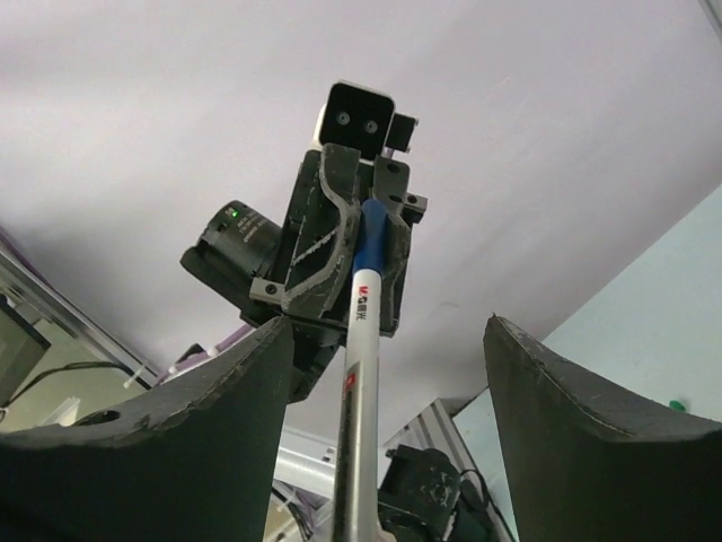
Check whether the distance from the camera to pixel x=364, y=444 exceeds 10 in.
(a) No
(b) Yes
(a)
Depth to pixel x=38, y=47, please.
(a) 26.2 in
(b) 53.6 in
(a)
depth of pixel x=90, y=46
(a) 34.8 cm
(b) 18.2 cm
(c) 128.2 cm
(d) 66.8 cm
(d)
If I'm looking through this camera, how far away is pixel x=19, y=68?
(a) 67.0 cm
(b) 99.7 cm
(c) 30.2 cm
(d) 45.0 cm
(a)
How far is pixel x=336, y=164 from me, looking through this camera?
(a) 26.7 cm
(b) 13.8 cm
(a)
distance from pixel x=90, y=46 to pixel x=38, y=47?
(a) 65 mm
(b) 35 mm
(a)
